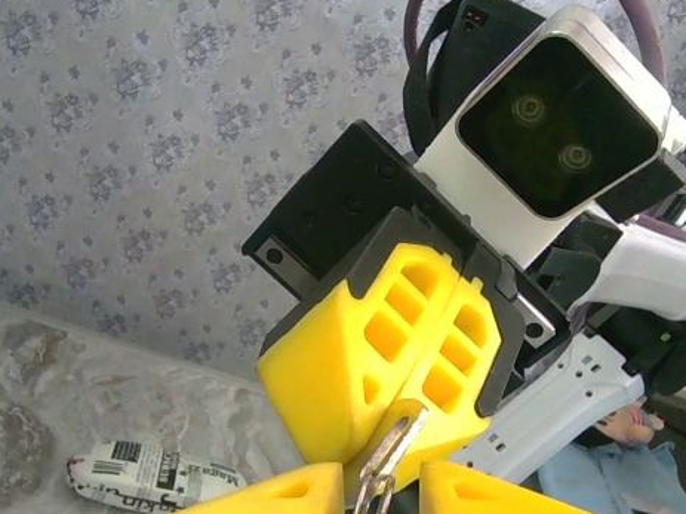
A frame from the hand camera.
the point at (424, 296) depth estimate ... 14.9 cm
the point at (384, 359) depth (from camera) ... 13.3 cm
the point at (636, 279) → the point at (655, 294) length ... 3.5 cm
